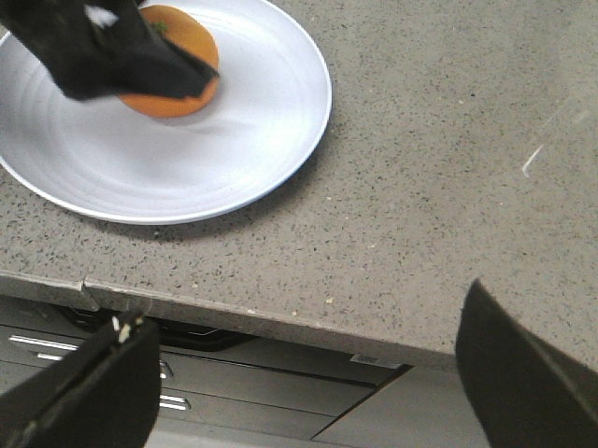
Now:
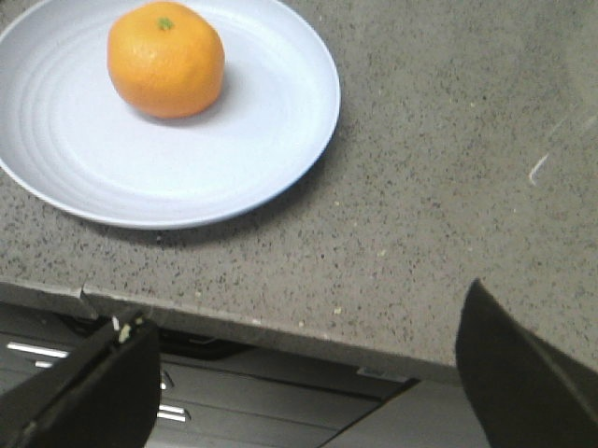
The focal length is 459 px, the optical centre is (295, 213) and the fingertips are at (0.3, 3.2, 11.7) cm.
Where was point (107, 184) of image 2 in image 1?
[106, 182]
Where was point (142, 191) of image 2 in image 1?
[140, 188]
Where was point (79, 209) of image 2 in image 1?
[79, 206]
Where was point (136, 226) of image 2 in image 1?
[135, 222]
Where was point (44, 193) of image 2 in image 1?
[44, 191]
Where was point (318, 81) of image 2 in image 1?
[310, 80]
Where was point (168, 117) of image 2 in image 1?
[165, 116]
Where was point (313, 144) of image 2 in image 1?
[306, 141]
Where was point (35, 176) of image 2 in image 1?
[35, 175]
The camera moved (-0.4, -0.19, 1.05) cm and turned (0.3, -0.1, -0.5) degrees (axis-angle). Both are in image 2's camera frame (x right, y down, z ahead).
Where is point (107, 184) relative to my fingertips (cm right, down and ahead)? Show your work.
Match in image 1: (106, 182)
Lens distortion: small
Without the rotation = (106, 182) rotated by (-0.3, 0.1, 0.5) degrees = (107, 183)
Parallax in y = 183 - 184 = -1 px, too small to triangulate
Depth by eye ≈ 28.6 cm
Right of the camera = (x - centre x) * depth / focal length = (107 - 295) * 28.6 / 459 = -11.7 cm
Down from the camera = (y - centre y) * depth / focal length = (184 - 213) * 28.6 / 459 = -1.8 cm
Offset = (right, down, depth) - fingertips = (-11.7, -1.8, 28.6) - (0.3, 3.2, 11.7) = (-12.0, -5.0, 16.9) cm
If I closed now, would that point be between the fingertips? no
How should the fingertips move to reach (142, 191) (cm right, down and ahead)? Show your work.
Match in image 1: (140, 188)
Lens distortion: small
Without the rotation = (140, 188) rotated by (-0.3, 0.1, 0.5) degrees = (141, 189)
Parallax in y = 189 - 191 = -2 px, too small to triangulate
Depth by eye ≈ 28.6 cm
Right of the camera = (x - centre x) * depth / focal length = (142 - 295) * 28.6 / 459 = -9.5 cm
Down from the camera = (y - centre y) * depth / focal length = (191 - 213) * 28.6 / 459 = -1.4 cm
Offset = (right, down, depth) - fingertips = (-9.5, -1.4, 28.6) - (0.3, 3.2, 11.7) = (-9.8, -4.6, 16.9) cm
If I closed now, would that point be between the fingertips? no
